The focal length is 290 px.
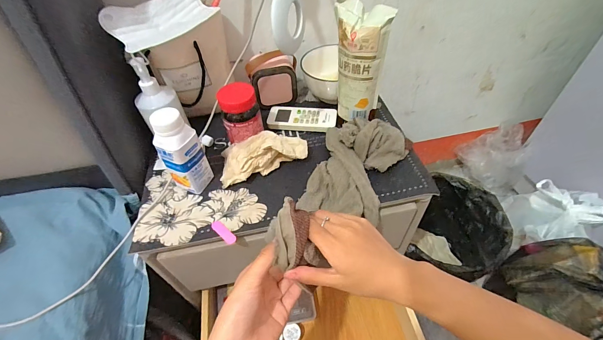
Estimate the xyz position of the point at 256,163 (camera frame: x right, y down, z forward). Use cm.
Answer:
(-7.3, -1.1, 47.0)

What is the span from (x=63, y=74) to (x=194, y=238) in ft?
0.876

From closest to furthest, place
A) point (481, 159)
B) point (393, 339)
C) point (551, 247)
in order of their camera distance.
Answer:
point (393, 339)
point (551, 247)
point (481, 159)

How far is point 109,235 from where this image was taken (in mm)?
465

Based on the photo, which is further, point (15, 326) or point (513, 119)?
point (513, 119)

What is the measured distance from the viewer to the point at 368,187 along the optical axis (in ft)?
1.441

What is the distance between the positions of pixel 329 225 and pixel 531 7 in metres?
0.731

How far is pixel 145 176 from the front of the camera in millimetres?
500

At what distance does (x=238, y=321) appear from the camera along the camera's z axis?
256 millimetres

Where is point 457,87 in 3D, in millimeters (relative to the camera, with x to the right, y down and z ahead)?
(422, -222, 784)

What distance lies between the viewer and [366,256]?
11.53 inches

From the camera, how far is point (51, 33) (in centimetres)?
34.8

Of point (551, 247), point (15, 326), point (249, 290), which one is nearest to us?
point (249, 290)

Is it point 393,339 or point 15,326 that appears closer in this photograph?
point 15,326

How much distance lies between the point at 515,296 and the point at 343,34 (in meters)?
0.614

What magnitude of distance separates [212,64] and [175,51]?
0.229ft

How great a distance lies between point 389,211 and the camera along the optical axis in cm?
46.2

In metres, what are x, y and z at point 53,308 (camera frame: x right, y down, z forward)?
(-0.325, 0.182, 0.380)

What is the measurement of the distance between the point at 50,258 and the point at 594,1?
3.823 feet

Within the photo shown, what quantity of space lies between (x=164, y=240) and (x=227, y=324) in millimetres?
210

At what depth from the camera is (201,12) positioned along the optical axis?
0.478 meters

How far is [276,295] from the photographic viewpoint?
31.4cm

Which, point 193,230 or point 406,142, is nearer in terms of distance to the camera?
point 193,230
